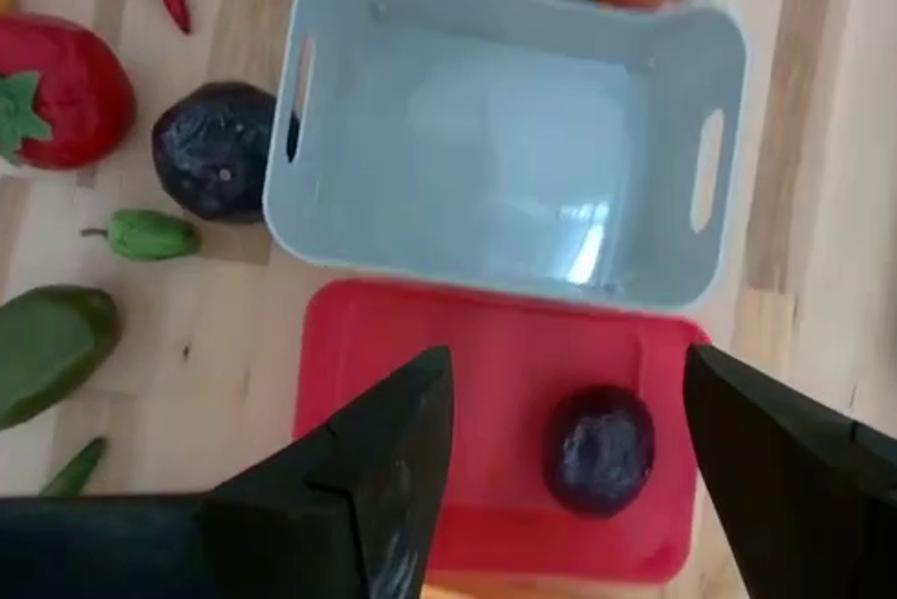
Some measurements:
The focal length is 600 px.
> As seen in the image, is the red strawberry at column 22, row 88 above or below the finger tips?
above
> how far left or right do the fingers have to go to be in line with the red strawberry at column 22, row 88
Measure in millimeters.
210 millimeters to the left
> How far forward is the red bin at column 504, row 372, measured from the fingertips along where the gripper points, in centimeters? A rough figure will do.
approximately 19 centimeters
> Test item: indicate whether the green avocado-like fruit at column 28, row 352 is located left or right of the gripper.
left
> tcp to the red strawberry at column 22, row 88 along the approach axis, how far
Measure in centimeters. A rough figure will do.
approximately 15 centimeters
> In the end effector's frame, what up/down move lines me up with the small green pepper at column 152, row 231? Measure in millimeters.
26 millimeters down
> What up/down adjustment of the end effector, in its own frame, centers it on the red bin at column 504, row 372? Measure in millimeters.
111 millimeters down
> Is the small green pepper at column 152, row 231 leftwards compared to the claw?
yes
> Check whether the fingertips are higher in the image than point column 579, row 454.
yes
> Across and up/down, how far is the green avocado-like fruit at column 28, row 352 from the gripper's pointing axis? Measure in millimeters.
223 millimeters to the left and 66 millimeters down
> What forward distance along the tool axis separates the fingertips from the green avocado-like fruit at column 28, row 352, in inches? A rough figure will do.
approximately 5 inches
